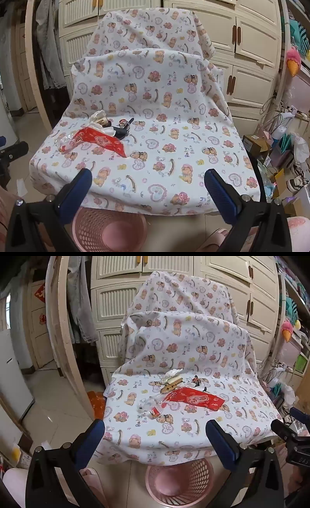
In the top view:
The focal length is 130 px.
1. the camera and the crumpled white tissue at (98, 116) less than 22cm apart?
Nope.
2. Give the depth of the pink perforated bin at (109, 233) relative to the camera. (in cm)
About 41.5cm.
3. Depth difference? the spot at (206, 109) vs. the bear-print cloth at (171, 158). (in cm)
About 10.8cm.
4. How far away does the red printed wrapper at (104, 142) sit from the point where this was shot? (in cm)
About 28.2cm.
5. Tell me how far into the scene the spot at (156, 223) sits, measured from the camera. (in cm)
About 47.9cm.
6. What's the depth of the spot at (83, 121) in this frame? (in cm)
About 39.7cm.
